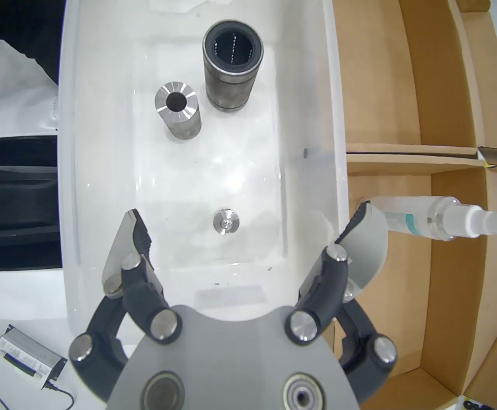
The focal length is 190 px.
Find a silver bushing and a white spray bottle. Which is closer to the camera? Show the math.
Silver bushing: pixel (178, 110), depth ≈ 17.4 cm
White spray bottle: pixel (427, 221), depth ≈ 15.2 cm
Depths: 15.2 < 17.4
Answer: white spray bottle
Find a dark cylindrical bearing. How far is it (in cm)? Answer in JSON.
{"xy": [233, 66], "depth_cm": 15.0}
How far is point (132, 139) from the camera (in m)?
0.20
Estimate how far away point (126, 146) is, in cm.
20.2
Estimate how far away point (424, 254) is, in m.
0.25
